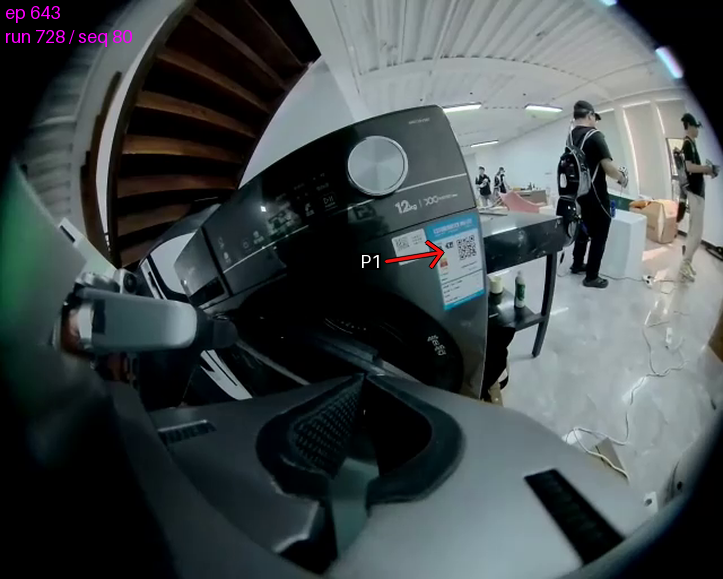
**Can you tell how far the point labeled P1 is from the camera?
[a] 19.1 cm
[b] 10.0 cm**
[a] 19.1 cm

